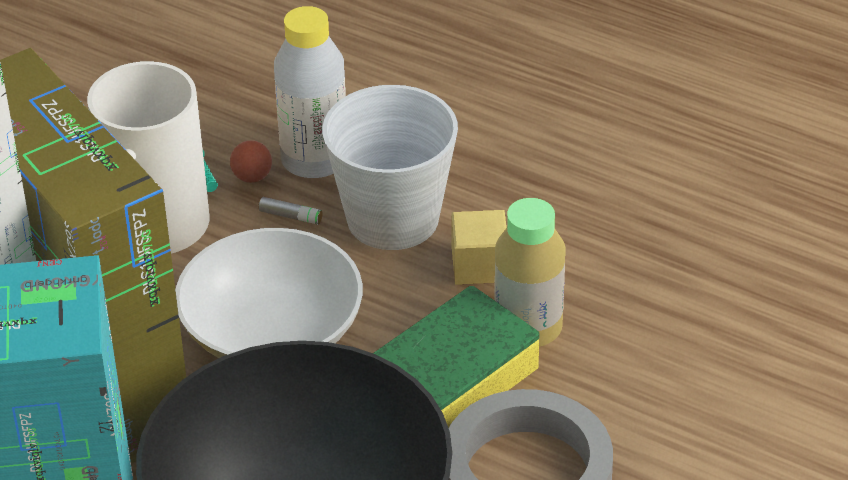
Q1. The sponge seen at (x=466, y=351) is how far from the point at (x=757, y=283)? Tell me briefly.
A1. The distance is about 22 cm.

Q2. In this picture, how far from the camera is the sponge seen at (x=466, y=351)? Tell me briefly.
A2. It's 144 cm away.

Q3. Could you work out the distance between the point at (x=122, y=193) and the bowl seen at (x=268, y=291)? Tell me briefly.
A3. 25 cm

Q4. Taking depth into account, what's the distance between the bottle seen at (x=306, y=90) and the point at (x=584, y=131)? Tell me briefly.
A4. I get 22 cm.

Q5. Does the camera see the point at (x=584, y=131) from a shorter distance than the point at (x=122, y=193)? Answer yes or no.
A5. No

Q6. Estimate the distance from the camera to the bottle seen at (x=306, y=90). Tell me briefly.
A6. 156 cm.

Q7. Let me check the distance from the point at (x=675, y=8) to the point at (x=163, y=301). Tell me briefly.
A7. I get 57 cm.

